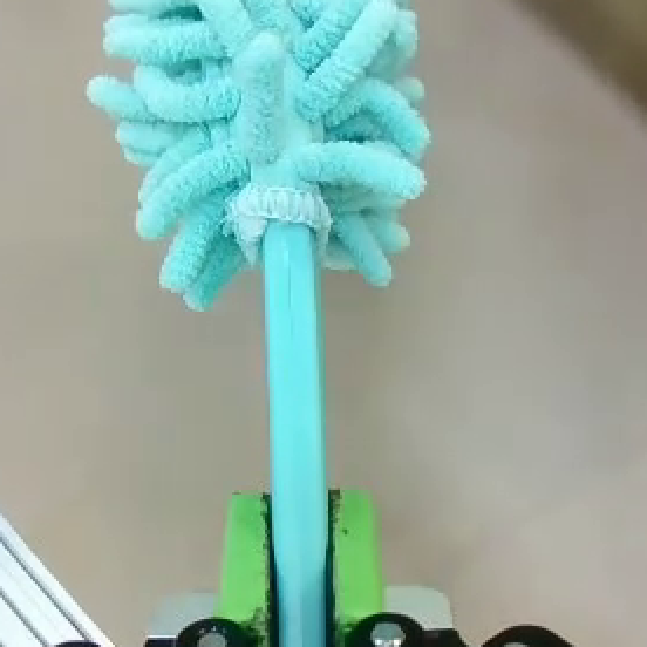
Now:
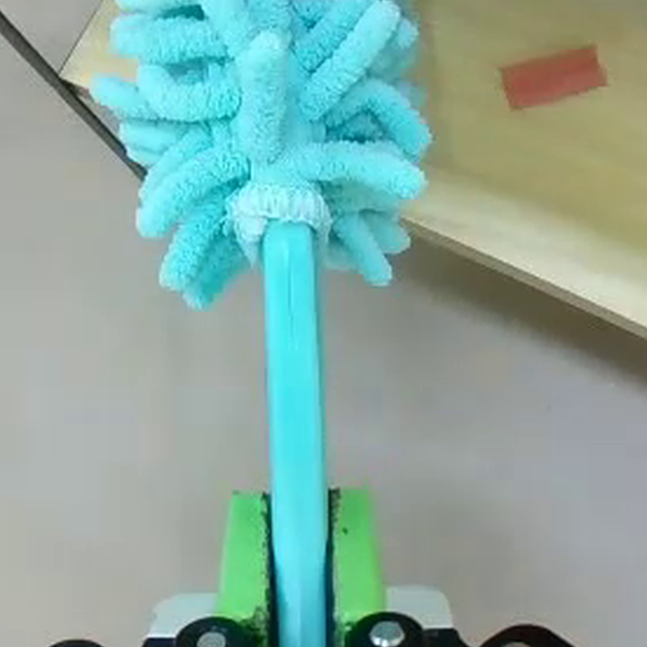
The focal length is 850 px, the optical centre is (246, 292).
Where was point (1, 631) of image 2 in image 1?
[5, 190]
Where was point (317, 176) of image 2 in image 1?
moved
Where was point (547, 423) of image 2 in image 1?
[584, 146]
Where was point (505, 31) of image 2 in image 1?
out of view
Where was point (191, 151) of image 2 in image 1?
moved
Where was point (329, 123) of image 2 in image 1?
moved
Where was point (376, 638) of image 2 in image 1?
on the gripper
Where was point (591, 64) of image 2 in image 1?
out of view
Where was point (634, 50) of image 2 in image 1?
out of view
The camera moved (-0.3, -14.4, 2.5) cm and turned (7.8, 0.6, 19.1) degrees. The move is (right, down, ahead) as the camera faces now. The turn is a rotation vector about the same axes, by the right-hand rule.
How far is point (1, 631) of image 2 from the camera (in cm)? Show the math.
In image 1: (5, 190)
Lens distortion: too large to triangulate
Depth by eye: about 45.8 cm
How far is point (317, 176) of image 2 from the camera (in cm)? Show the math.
In image 1: it moved, so can't triangulate
Depth by eye: about 14.0 cm
